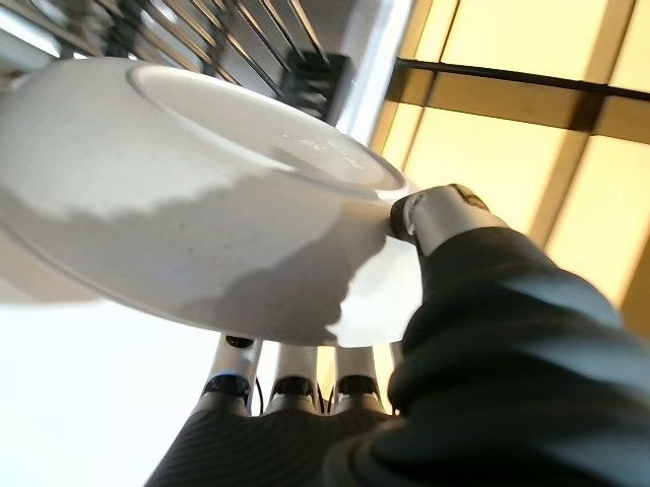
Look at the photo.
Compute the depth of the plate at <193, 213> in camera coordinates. The plate at <193, 213> appears at a camera distance of 0.081 m.
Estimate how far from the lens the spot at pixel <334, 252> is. From the lens, the spot at pixel <334, 252> is about 0.090 m away.
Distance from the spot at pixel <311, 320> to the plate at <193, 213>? Straight-line distance, the plate at <193, 213> to the spot at pixel <311, 320>: 0.044 m.
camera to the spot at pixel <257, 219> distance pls From where the picture was taken, the spot at pixel <257, 219> is about 0.084 m away.
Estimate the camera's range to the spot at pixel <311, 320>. Looking through the camera, the spot at pixel <311, 320> is about 0.091 m away.
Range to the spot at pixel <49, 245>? The estimated depth of the spot at pixel <49, 245> from the camera is 0.076 m.
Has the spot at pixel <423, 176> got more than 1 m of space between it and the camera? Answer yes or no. No.
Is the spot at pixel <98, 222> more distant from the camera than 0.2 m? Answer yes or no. No.
